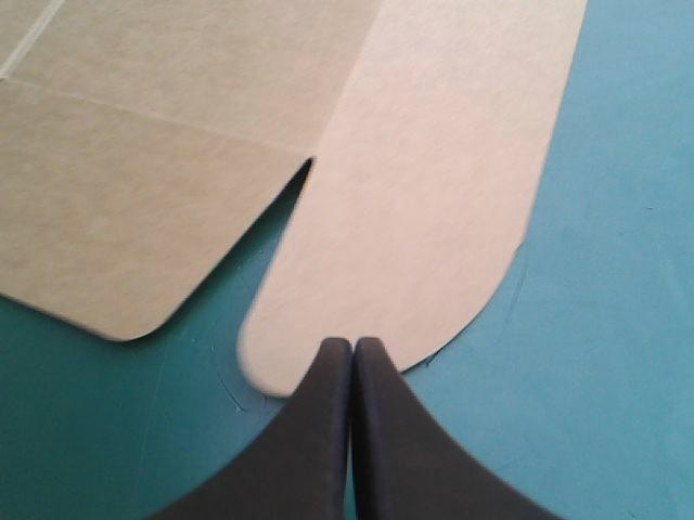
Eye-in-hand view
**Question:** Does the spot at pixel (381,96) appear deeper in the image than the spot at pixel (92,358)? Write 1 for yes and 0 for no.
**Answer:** 1

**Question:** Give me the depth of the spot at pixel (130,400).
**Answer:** approx. 21.6 centimeters

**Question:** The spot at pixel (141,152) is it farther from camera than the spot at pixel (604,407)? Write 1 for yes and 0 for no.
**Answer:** 1

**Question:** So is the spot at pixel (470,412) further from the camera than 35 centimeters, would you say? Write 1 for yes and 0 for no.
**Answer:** 0

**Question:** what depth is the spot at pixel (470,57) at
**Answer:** approx. 27.5 centimeters

